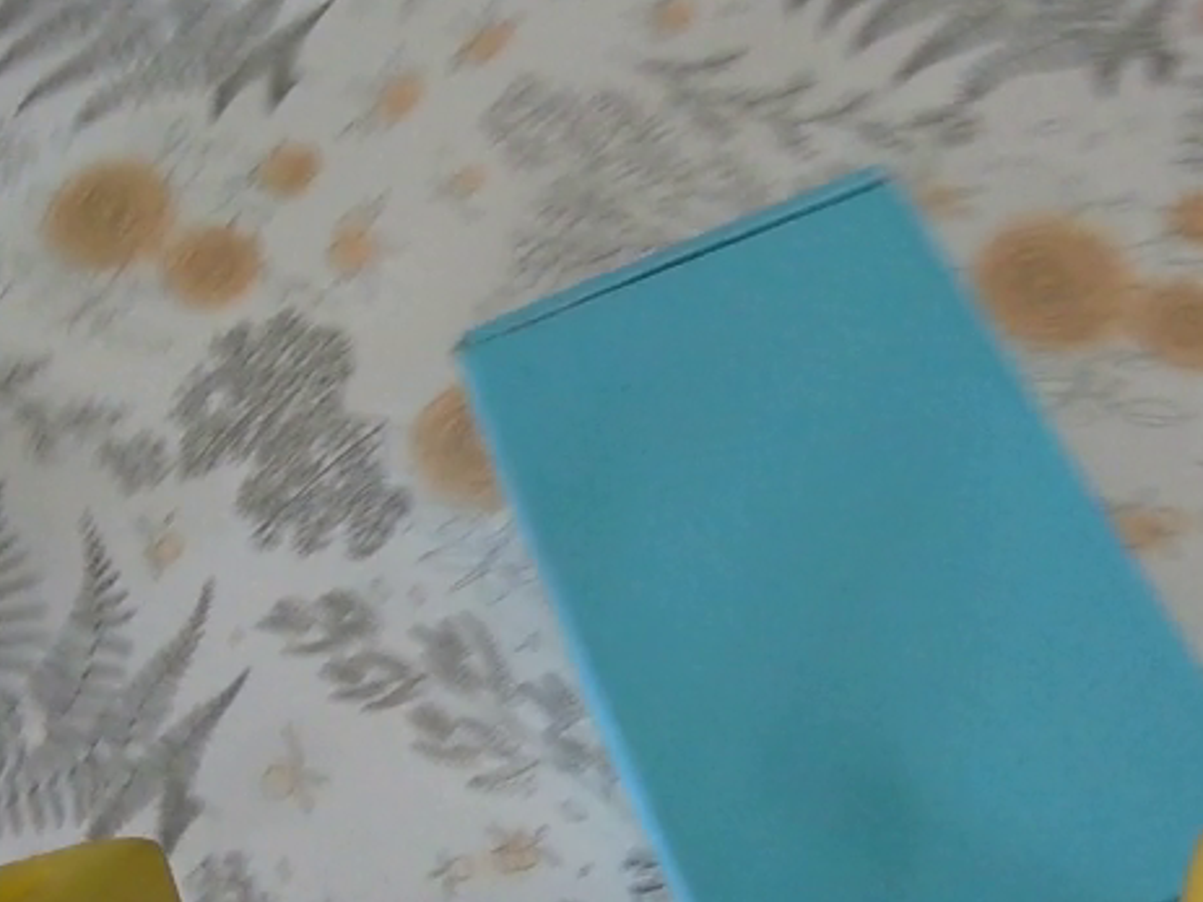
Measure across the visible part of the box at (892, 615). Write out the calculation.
True span ~ 13.1 cm
Edge pixels: (608, 741), (1105, 522)
Apparent span = sqrt((1105 - 608)**2 + (741 - 522)**2) = 543 px
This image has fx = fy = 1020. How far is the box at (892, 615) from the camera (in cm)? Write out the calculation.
Distance = focal length * true span / apparent span = 1020 * 13.1 / 543 = 24.6 cm
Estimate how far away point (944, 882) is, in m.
0.220
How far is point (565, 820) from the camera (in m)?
0.253
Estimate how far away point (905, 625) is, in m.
0.239
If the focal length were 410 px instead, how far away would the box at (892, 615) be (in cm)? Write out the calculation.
Distance = focal length * true span / apparent span = 410 * 13.1 / 543 = 9.9 cm
